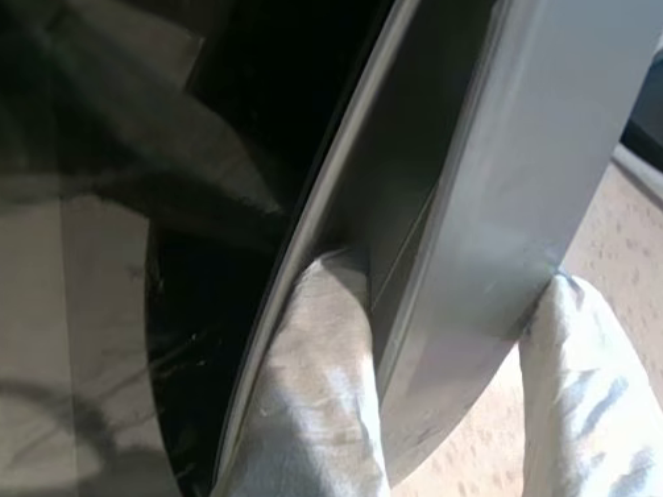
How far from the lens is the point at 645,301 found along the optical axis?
396 millimetres

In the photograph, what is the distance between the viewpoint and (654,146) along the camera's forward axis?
45.4cm

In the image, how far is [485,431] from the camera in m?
0.323

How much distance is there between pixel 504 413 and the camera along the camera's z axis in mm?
332

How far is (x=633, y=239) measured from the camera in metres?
0.415

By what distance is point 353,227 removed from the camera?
129 mm

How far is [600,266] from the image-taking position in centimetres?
39.9
